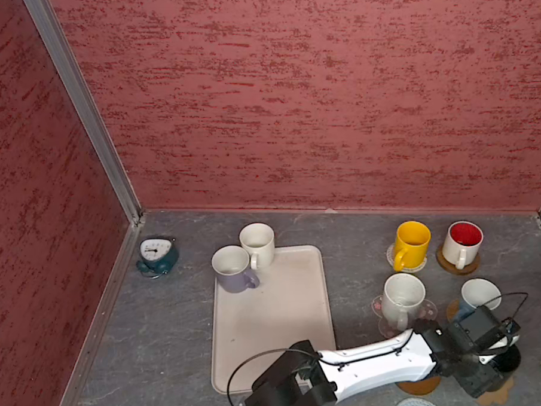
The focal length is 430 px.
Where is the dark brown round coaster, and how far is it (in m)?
(440, 258), 1.125 m
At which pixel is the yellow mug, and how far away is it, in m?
(412, 238), 1.090 m
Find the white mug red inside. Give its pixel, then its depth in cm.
(464, 239), 109.1 cm
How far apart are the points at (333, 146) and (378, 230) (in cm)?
27.1
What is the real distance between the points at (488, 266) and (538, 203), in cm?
28.2
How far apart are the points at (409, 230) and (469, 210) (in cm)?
31.2
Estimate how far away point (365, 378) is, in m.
0.577
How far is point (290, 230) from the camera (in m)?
1.206
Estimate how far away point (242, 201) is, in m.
1.257
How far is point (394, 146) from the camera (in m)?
1.090
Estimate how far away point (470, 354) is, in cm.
73.9
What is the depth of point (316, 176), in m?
1.171
